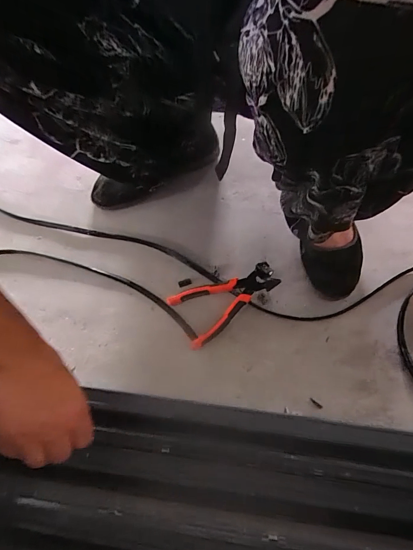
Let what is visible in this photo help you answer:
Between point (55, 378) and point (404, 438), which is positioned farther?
point (404, 438)

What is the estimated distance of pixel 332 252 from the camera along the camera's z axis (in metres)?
0.511

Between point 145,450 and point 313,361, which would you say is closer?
point 145,450

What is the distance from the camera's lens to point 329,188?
0.218 metres

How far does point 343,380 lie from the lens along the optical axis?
0.449 meters

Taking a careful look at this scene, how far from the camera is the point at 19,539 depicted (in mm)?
382

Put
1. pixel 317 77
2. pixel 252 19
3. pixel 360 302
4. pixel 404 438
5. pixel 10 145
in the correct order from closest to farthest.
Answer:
pixel 317 77 < pixel 252 19 < pixel 404 438 < pixel 360 302 < pixel 10 145

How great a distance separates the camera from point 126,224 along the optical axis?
0.613 meters

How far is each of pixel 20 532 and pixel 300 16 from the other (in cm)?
55.2

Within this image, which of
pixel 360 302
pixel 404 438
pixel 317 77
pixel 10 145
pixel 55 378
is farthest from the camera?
pixel 10 145

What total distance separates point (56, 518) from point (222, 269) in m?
0.397

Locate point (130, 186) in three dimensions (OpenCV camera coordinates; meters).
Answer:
(-0.128, -0.150, 0.584)

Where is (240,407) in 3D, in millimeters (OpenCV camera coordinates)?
(48, 187, 444)

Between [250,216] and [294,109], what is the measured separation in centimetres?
40.6

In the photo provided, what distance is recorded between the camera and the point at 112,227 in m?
0.611

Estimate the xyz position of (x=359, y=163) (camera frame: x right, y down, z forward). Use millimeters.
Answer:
(84, -60, 180)

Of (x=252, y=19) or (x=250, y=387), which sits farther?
(x=250, y=387)

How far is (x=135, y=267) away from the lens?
0.562m

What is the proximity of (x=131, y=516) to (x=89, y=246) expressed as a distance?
1.369ft

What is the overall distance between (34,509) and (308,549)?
12.63 inches

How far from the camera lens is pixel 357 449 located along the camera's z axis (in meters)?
0.399

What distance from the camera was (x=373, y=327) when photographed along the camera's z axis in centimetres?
47.8

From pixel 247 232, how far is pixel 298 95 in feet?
1.315
